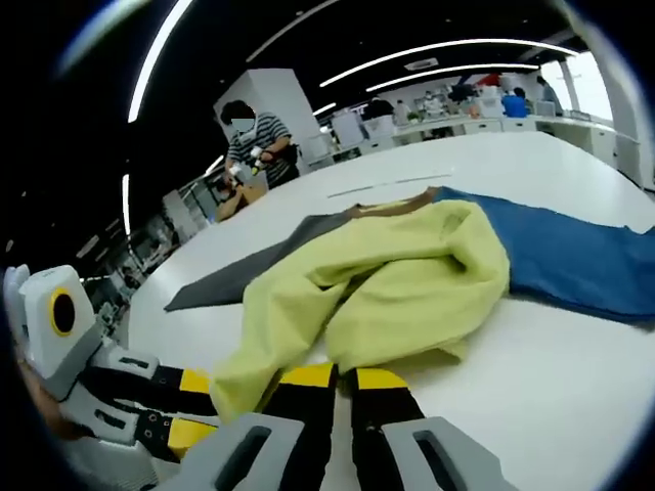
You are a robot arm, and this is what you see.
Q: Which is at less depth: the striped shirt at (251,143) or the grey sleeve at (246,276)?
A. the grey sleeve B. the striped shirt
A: A. the grey sleeve
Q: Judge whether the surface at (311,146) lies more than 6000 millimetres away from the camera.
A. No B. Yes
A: A. No
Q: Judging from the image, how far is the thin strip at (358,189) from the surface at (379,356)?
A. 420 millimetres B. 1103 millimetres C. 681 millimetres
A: A. 420 millimetres
